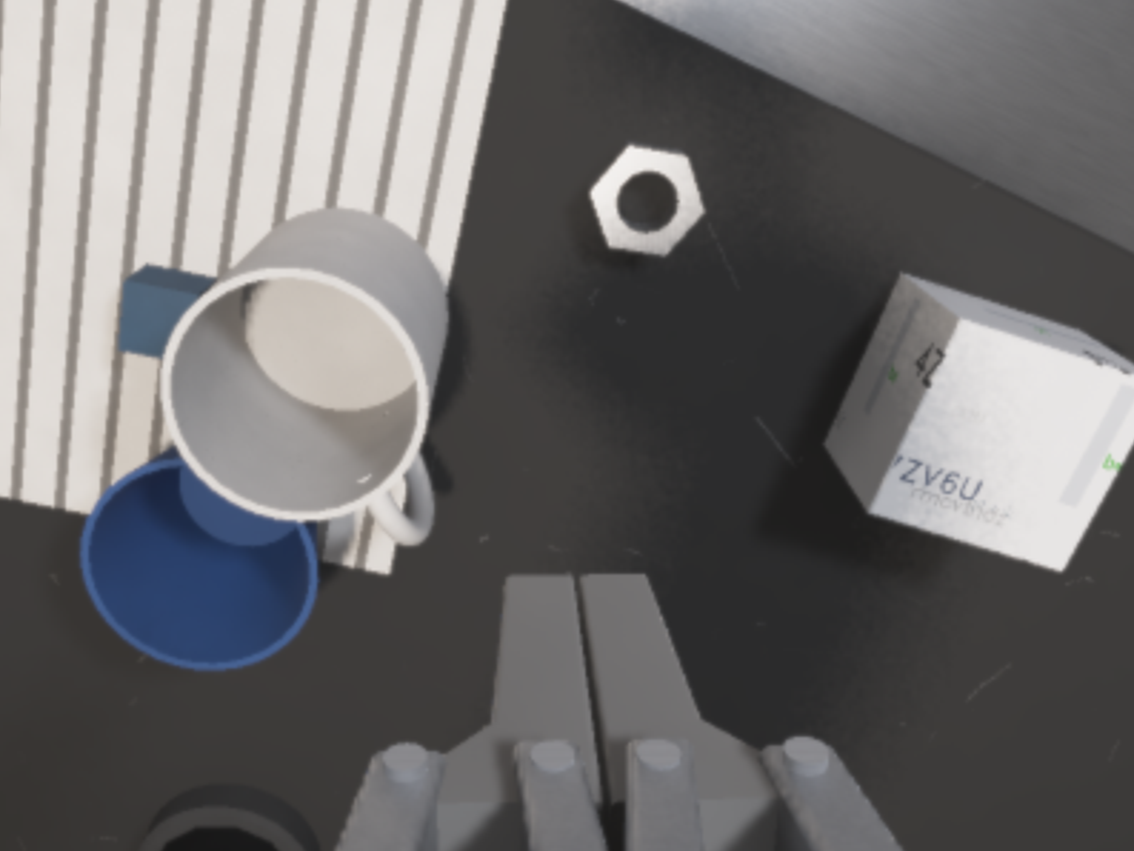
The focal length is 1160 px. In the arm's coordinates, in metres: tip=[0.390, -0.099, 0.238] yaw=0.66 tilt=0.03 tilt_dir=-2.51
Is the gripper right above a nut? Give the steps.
Nut: at (661, 227)
Where the gripper would land: (543, 204)
Gap right in the image: about 0.046 m
Gap up in the image: about -0.007 m
Image right, in the arm's axes = (cos(yaw), sin(yaw)) = (cos(0.66), sin(0.66)) = (0.790, 0.613)
Image up, in the arm's axes = (-sin(yaw), cos(yaw)) = (-0.613, 0.790)
Move = gap right * image right + gap up * image up = 0.046 * (0.790, 0.613) + (-0.007) * (-0.613, 0.790) = (0.041, 0.023) m
Goal = tip + move = (0.390, -0.099) + (0.041, 0.023) = (0.431, -0.076) m
Distance to move = sqrt(0.041^2 + 0.023^2) = 0.047 m
Lined up (within 0.02 m)? 0.047 >= 0.02, so no
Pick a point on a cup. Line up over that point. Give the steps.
Cup: at (195, 569)
Where the gripper would land: (543, 204)
Gap right in the image: about -0.150 m
Gap up in the image: about -0.151 m
Image right, in the arm's axes = (cos(yaw), sin(yaw)) = (cos(0.66), sin(0.66)) = (0.790, 0.613)
Image up, in the arm's axes = (-sin(yaw), cos(yaw)) = (-0.613, 0.790)
Move = gap right * image right + gap up * image up = -0.150 * (0.790, 0.613) + (-0.151) * (-0.613, 0.790) = (-0.026, -0.211) m
Goal = tip + move = (0.390, -0.099) + (-0.026, -0.211) = (0.364, -0.310) m
Distance to move = sqrt((-0.026)^2 + (-0.211)^2) = 0.213 m
Lined up before the move (within 0.02 m)? 0.213 >= 0.02, so no
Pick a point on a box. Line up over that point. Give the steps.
Box: at (986, 424)
Where the gripper would land: (543, 204)
Gap right in the image: about 0.160 m
Gap up in the image: about -0.069 m
Image right, in the arm's axes = (cos(yaw), sin(yaw)) = (cos(0.66), sin(0.66)) = (0.790, 0.613)
Image up, in the arm's axes = (-sin(yaw), cos(yaw)) = (-0.613, 0.790)
Move = gap right * image right + gap up * image up = 0.160 * (0.790, 0.613) + (-0.069) * (-0.613, 0.790) = (0.169, 0.044) m
Goal = tip + move = (0.390, -0.099) + (0.169, 0.044) = (0.559, -0.055) m
Distance to move = sqrt(0.169^2 + 0.044^2) = 0.175 m
Lined up before the move (within 0.02 m)? 0.175 >= 0.02, so no
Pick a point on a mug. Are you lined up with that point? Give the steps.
Mug: at (312, 372)
Where the gripper would land: (543, 204)
Gap right in the image: about -0.097 m
Gap up in the image: about -0.070 m
Image right, in the arm's axes = (cos(yaw), sin(yaw)) = (cos(0.66), sin(0.66)) = (0.790, 0.613)
Image up, in the arm's axes = (-sin(yaw), cos(yaw)) = (-0.613, 0.790)
Move = gap right * image right + gap up * image up = -0.097 * (0.790, 0.613) + (-0.070) * (-0.613, 0.790) = (-0.034, -0.115) m
Goal = tip + move = (0.390, -0.099) + (-0.034, -0.115) = (0.356, -0.214) m
Distance to move = sqrt((-0.034)^2 + (-0.115)^2) = 0.120 m
Lined up (within 0.02 m)? 0.120 >= 0.02, so no
